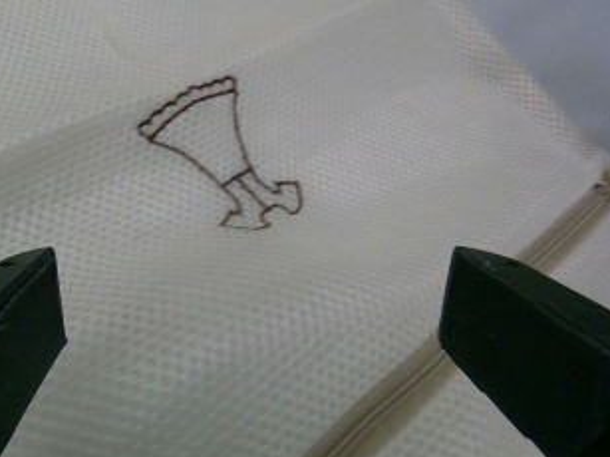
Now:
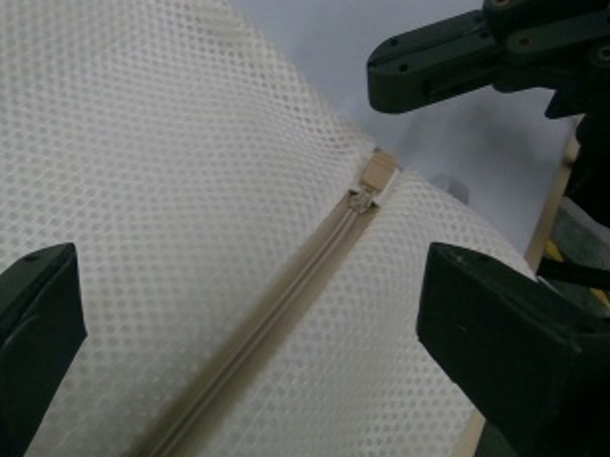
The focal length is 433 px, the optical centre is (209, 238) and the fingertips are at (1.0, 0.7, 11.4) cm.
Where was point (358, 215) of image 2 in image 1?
[606, 200]
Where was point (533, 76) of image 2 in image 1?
out of view
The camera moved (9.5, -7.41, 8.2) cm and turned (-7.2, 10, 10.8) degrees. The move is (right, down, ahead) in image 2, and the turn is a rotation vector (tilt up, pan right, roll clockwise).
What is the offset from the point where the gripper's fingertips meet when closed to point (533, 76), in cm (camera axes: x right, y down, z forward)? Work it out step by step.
In image 1: out of view, so can't triangulate
Depth ≈ 15.4 cm
Right of the camera ≈ 11.7 cm
Down from the camera ≈ -5.8 cm
From the fingertips = (right, down, depth) − fingertips = (11.7, -5.8, 15.4) − (1.0, 0.7, 11.4) = (10.7, -6.5, 4.0) cm
Would closing now pinch that exact spot? no
